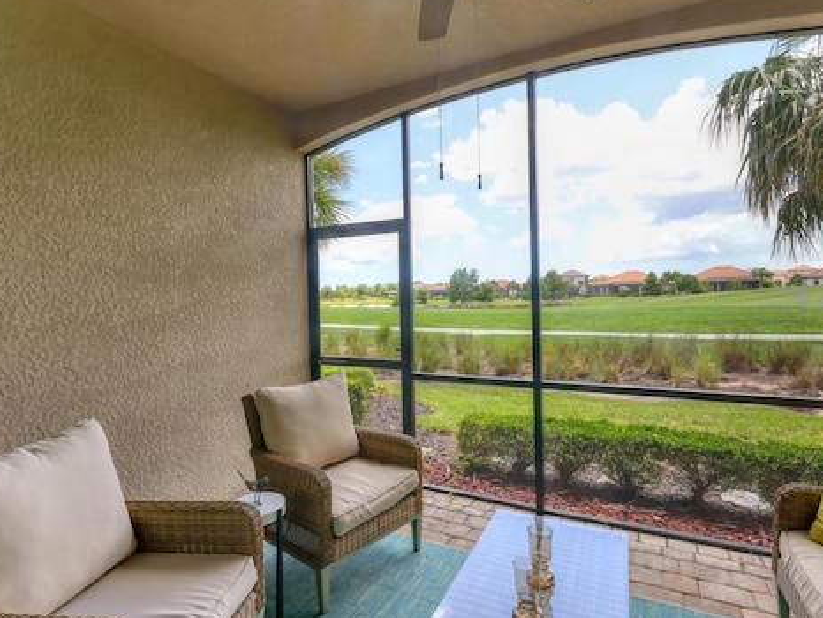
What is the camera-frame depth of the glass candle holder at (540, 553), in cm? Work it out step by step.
Opposite edges: (539, 516), (542, 590)
Physical size parallel to the image plane ≈ 27.1 cm
Size in pixels = √((542 − 539)² + (590 − 516)²) = 74 px
Focal length ≈ 470 px
Distance = focal length × physical size ÷ size in pixels = 470 × 27.1 ÷ 74 = 172.1 cm
